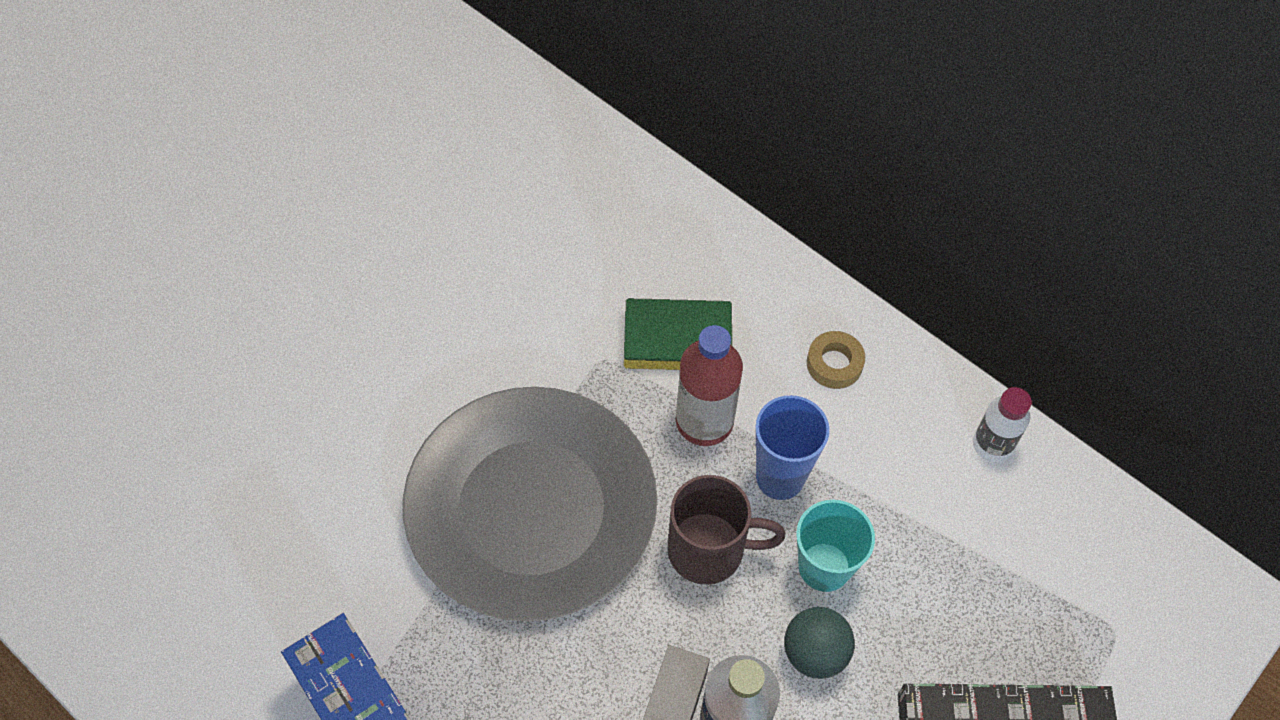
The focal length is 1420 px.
### How much distance separates the camera from the bottle near [708, 388]? In metres, please.
1.37 m.

### How much farther into the scene does the surface at [367, 138] lie than the surface at [555, 532]? In metres, please.
0.24 m.

### What is the depth value of the ball near [819, 642]? In metres, please.
1.31 m.

### Please report the distance between the lens and the plate near [529, 503]. In metres, please.
1.43 m.

### How far does the surface at [724, 401] lie from the point of view of this shot? In metres, please.
1.39 m.

### How far is the surface at [774, 390] from where the picture was taken? In metres, please.
1.51 m.

